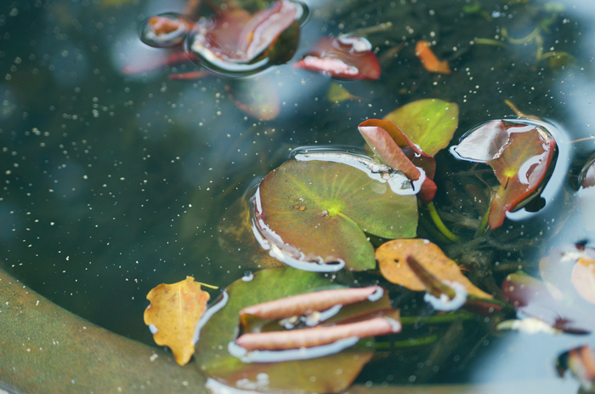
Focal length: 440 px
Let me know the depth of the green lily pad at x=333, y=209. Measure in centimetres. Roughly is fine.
28 cm
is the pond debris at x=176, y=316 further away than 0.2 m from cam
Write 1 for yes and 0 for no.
1
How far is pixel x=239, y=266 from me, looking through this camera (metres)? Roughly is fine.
0.29 m
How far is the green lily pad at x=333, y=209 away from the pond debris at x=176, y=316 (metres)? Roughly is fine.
0.12 m
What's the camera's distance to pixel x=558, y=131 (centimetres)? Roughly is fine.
31 cm
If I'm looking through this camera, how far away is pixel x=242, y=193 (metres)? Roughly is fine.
0.31 m
